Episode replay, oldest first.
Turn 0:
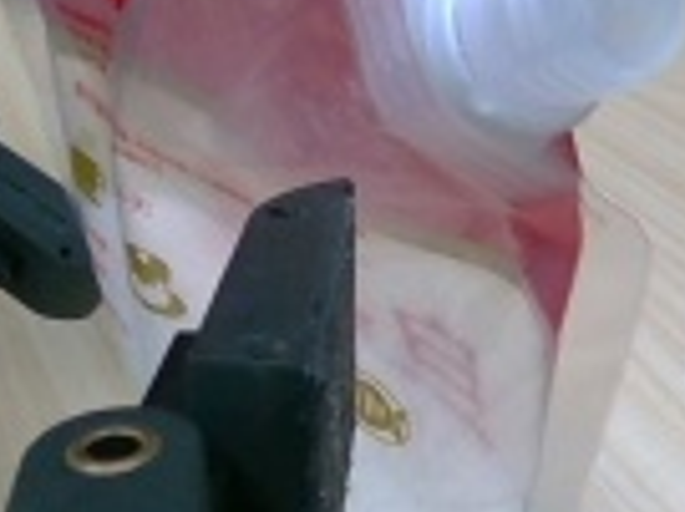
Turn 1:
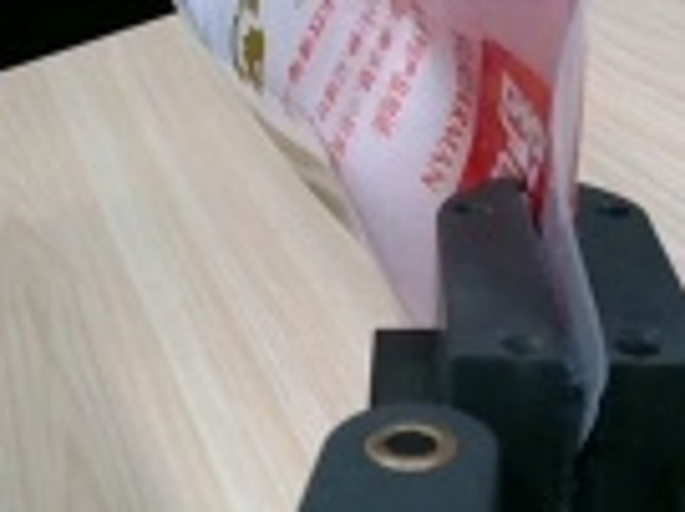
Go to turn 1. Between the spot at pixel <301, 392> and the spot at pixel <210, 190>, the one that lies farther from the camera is the spot at pixel <210, 190>.
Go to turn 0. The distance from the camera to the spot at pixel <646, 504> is 28 cm.
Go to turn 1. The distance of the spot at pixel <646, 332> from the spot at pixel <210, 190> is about 40 cm.
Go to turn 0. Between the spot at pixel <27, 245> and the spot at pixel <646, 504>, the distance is 17 cm.
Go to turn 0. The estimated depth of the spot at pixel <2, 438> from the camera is 32 cm.
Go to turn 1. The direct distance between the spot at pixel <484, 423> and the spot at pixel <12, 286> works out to 40 cm.
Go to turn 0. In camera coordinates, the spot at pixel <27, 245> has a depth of 26 cm.
